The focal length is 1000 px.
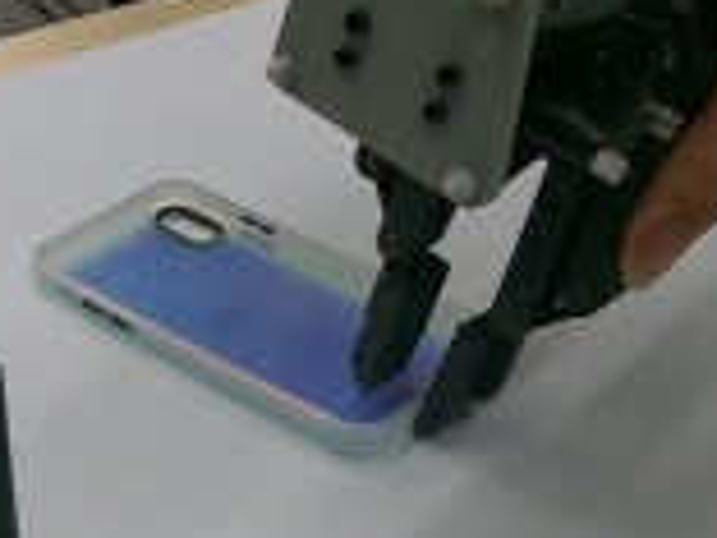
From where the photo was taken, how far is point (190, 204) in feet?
1.28

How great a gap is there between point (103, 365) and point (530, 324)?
0.13 m

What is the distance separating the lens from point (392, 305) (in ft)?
0.92

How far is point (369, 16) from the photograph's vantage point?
0.653 feet

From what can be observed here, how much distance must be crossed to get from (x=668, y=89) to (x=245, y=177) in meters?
0.23

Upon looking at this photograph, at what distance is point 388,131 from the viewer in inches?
8.02

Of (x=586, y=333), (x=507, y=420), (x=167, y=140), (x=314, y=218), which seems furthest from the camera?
(x=167, y=140)

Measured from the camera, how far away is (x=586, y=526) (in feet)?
0.86

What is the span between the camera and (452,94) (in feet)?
0.63

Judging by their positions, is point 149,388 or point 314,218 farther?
point 314,218

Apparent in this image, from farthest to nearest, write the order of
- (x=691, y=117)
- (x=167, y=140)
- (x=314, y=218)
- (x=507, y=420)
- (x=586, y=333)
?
(x=167, y=140)
(x=314, y=218)
(x=586, y=333)
(x=507, y=420)
(x=691, y=117)

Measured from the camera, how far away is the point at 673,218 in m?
0.22

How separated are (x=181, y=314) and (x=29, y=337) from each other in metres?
0.05

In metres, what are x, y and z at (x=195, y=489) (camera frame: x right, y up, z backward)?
(-0.044, -0.060, -0.264)

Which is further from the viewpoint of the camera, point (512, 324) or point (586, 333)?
point (586, 333)

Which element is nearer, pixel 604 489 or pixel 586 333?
pixel 604 489

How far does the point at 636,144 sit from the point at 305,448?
0.12 meters

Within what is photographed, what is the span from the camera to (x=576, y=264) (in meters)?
0.24

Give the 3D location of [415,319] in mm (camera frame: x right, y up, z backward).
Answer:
(16, -15, -287)

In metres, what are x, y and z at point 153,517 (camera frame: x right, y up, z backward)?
(-0.053, -0.065, -0.255)

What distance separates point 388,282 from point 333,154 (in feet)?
0.53

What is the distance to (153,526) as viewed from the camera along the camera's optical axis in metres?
0.25

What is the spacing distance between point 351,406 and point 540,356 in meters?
0.07
